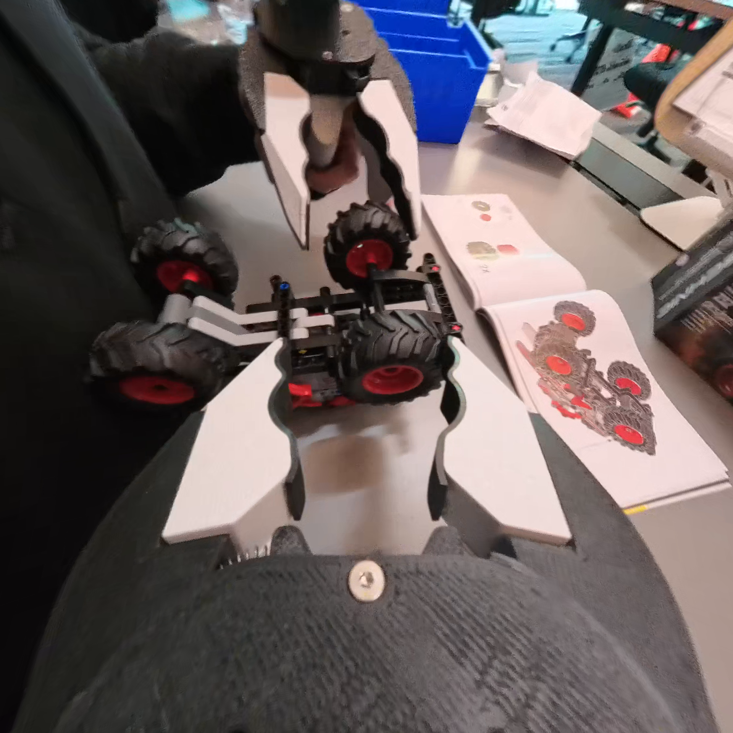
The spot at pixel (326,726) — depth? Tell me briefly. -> Maybe 3.7 cm.
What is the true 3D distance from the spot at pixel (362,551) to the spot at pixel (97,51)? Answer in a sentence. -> I get 43.8 cm.
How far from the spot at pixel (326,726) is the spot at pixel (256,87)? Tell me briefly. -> 24.9 cm or so.
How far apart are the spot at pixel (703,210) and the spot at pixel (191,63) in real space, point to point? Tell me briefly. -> Around 63.6 cm, point to point.
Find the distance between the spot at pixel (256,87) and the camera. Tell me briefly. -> Maybe 17.3 cm.
